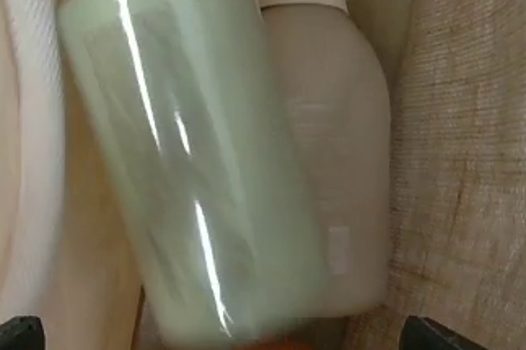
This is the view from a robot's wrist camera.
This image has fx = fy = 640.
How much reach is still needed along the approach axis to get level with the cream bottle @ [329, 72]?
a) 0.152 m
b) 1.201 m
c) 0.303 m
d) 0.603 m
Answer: a)
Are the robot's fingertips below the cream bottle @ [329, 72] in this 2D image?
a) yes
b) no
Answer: a)
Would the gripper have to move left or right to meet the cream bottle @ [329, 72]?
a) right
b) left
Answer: a)
